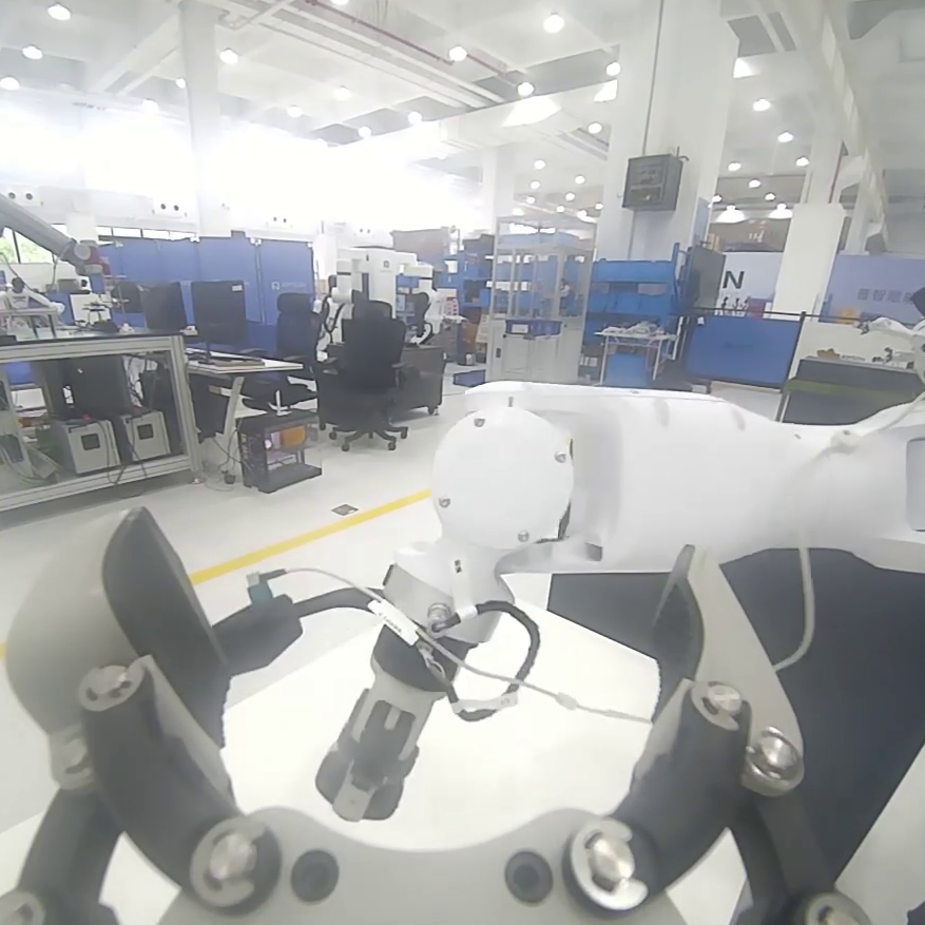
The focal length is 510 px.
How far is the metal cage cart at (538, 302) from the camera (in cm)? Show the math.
True span ≈ 112.3 cm
Edges: (490, 297), (585, 308)
Span in pixels = √((585 − 490)² + (308 − 297)²) = 96 px
Distance = focal length × true span ÷ span in pixels = 510 × 112.3 ÷ 96 = 596.6 cm
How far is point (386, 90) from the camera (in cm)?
622.4
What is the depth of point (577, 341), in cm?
584.2
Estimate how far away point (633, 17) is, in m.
5.160
